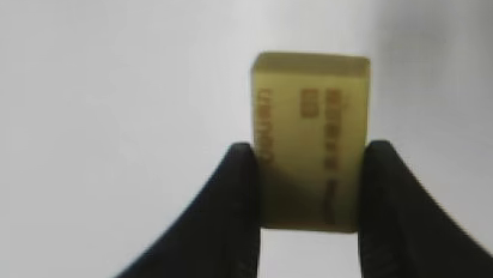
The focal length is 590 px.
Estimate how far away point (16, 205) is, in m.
0.22
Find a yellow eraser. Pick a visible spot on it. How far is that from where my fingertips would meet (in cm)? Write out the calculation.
Where the fingertips would meet: pixel (312, 189), depth ≈ 12.1 cm
Yellow eraser: pixel (312, 137), depth ≈ 10.8 cm
Ahead = object depth − fingertip depth = 10.8 − 12.1 = -1.3 cm
Right of the fingertips ≈ 0.0 cm
Down from the fingertips ≈ -1.2 cm
Straight-line distance = √(ahead² + right² + down²) = √((-1.3)² + 0.0² + (-1.2)²) = 1.8 cm
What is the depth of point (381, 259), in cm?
9.6
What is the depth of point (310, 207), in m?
0.12
